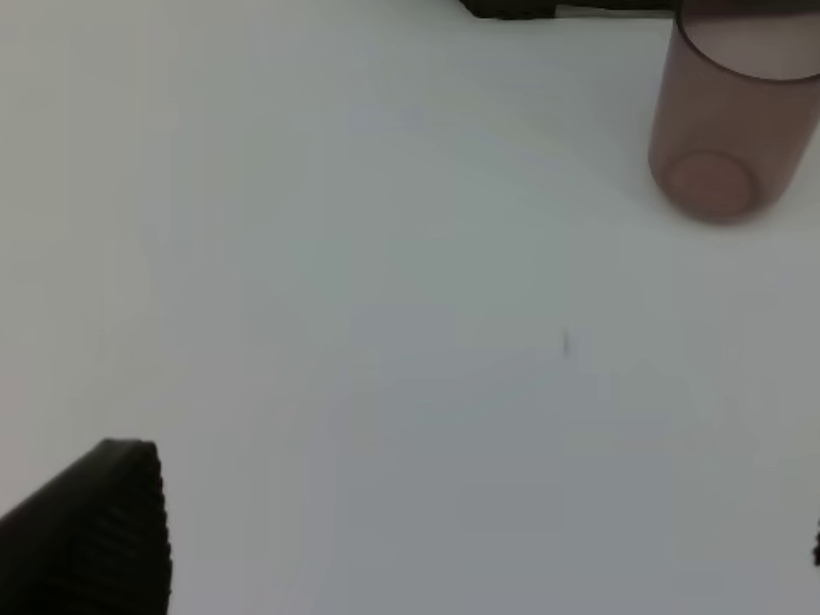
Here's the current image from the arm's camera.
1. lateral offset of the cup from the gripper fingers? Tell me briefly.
101 mm to the right.
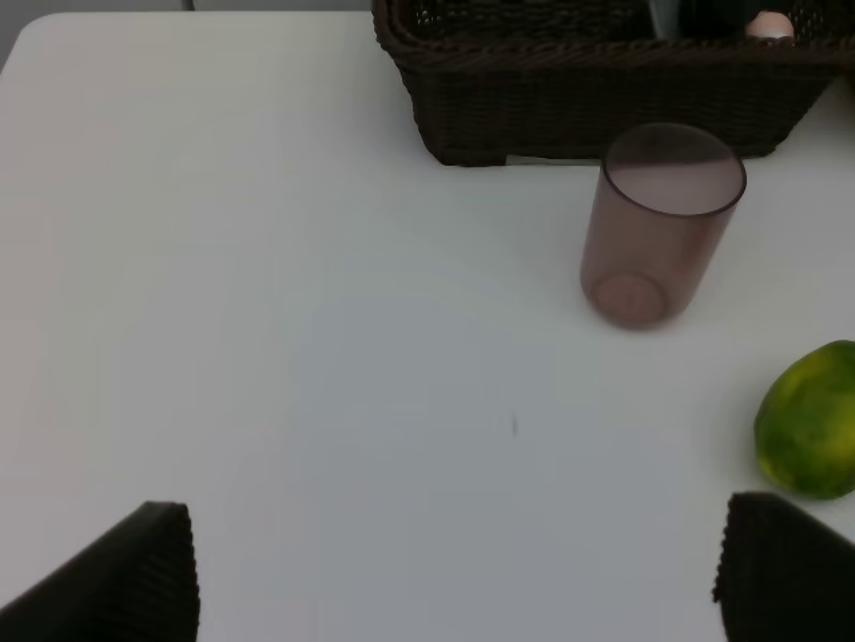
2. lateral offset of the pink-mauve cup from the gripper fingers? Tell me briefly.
100 mm to the right.
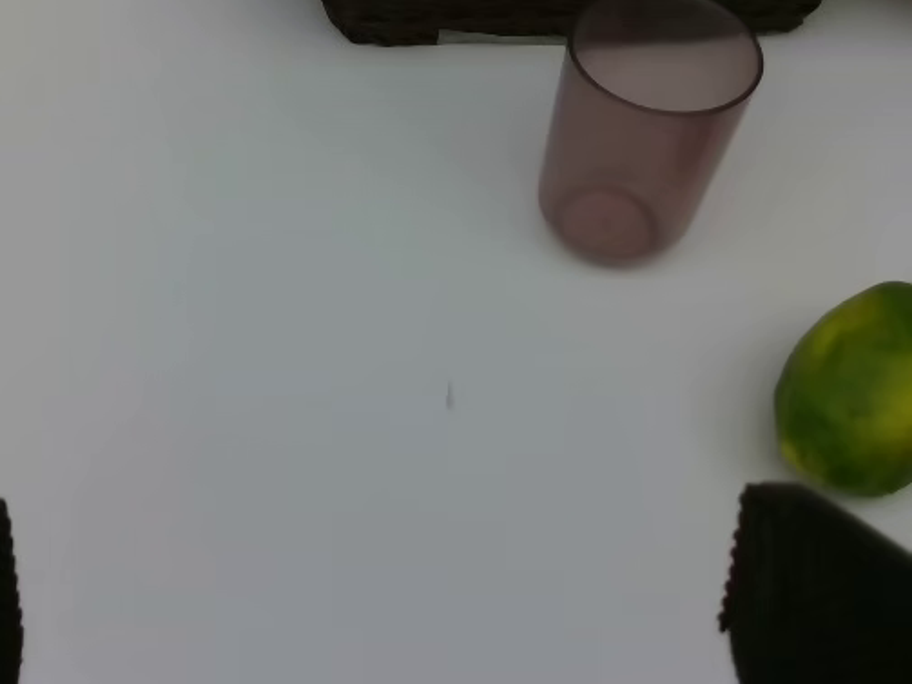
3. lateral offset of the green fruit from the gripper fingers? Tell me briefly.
156 mm to the right.
